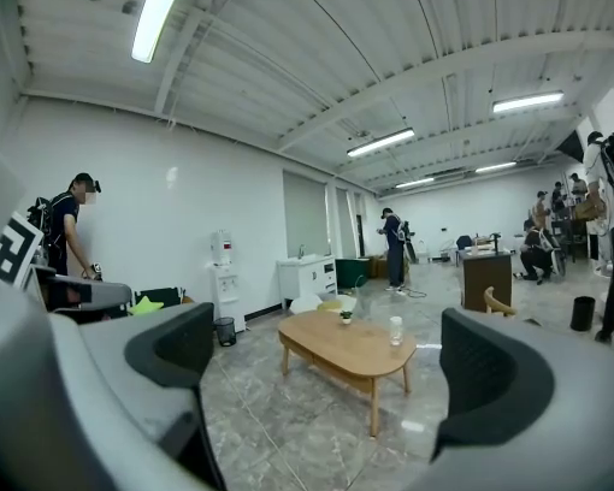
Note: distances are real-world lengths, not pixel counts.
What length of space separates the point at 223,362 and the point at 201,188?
1991 mm

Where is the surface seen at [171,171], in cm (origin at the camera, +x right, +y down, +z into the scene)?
(-166.6, -83.4, 183.9)

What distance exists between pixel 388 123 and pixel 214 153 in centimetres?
274.3

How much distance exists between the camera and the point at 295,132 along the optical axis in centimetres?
247.8

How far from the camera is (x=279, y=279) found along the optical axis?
2.964m

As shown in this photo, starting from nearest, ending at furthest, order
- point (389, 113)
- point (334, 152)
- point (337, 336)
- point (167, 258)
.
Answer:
point (337, 336) < point (167, 258) < point (389, 113) < point (334, 152)

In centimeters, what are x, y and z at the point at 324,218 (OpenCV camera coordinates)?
(40.6, -63.6, 420.5)

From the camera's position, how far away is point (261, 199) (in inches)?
111.33

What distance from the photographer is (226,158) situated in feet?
7.810

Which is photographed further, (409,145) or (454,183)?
(454,183)

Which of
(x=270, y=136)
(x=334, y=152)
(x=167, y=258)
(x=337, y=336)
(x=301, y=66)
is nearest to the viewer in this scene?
(x=337, y=336)

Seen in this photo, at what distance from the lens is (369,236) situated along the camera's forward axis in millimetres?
5201

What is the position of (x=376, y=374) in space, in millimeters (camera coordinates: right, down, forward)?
(285, 578, 688)

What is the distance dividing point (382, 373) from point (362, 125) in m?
3.133

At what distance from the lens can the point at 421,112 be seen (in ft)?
6.559

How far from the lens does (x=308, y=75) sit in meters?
1.477

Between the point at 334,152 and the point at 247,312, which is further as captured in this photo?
the point at 334,152

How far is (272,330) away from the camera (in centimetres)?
221.4

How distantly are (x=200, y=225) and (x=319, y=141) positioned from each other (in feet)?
7.931

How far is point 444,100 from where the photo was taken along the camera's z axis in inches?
64.71

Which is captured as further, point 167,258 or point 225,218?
point 225,218

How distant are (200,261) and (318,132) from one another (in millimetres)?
2624

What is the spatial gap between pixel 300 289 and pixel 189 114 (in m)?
2.813
